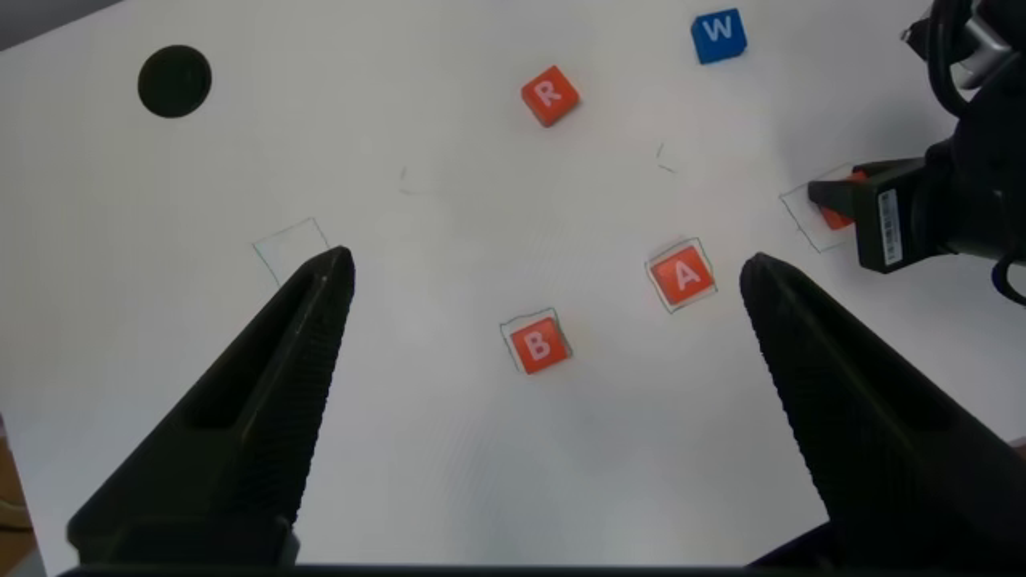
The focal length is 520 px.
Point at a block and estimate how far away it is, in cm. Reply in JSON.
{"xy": [550, 95], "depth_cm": 36.0}
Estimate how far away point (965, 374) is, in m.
0.340
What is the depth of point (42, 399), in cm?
37.3
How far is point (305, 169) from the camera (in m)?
0.381
